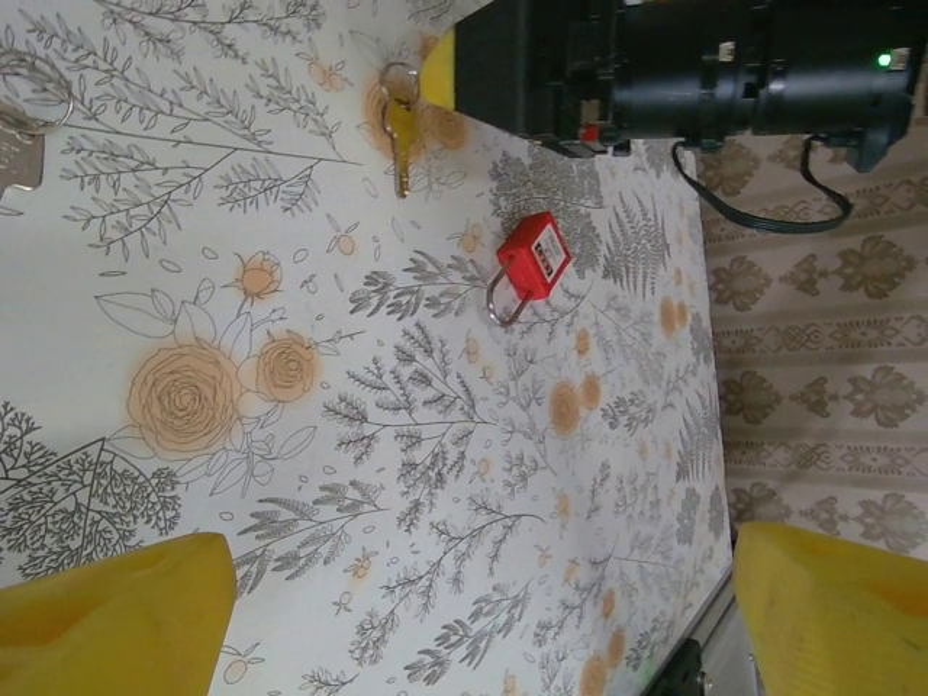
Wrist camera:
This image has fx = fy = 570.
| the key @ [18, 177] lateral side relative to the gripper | left |
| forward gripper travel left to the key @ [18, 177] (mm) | 103 |
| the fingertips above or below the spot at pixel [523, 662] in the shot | above |
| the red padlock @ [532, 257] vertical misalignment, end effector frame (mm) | down by 28 |
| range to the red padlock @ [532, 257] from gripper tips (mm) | 266 |
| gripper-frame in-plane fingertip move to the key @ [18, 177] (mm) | left by 137; up by 45 |
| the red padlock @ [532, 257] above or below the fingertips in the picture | above |
